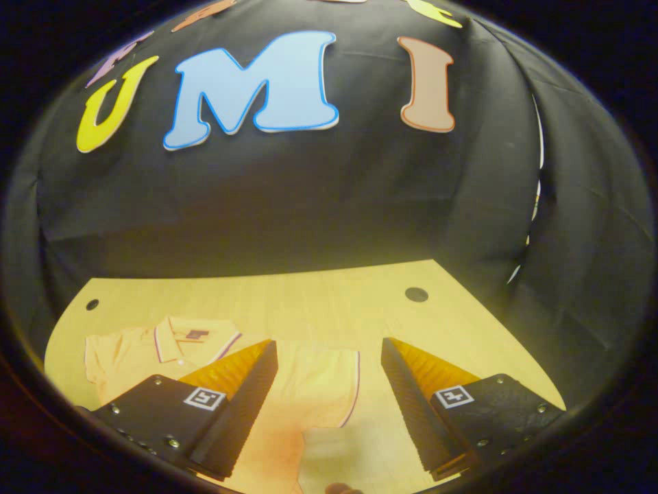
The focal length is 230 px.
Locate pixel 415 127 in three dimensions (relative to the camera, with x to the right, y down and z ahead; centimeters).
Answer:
(18.8, -29.5, 38.5)

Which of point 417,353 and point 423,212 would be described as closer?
point 417,353

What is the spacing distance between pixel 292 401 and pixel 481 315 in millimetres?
406

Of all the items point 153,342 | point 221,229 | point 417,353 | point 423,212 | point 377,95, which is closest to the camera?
point 417,353

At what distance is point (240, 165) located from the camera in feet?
1.230

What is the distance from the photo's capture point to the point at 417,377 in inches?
3.44

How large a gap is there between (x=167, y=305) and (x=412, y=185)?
0.654 meters

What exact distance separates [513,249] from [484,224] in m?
0.130

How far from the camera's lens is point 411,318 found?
0.384 metres

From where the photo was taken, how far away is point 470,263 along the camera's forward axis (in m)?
0.534

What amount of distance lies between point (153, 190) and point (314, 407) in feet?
1.798

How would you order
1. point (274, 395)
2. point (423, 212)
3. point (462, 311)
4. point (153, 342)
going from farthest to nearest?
point (423, 212) → point (462, 311) → point (153, 342) → point (274, 395)

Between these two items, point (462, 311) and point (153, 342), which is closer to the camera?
point (153, 342)

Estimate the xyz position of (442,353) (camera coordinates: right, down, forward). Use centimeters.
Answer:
(19.1, 20.2, 29.2)

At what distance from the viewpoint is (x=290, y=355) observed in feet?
1.022

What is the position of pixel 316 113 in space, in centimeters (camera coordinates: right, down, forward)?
(-2.4, -28.5, 34.2)

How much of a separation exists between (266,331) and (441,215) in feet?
1.707

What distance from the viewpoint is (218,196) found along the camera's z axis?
39.9 centimetres

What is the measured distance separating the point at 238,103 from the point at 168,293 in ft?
1.680

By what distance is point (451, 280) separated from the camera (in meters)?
0.497

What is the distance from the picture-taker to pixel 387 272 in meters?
0.547

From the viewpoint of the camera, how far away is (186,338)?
0.308 metres

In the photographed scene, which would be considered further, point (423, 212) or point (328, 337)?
point (423, 212)
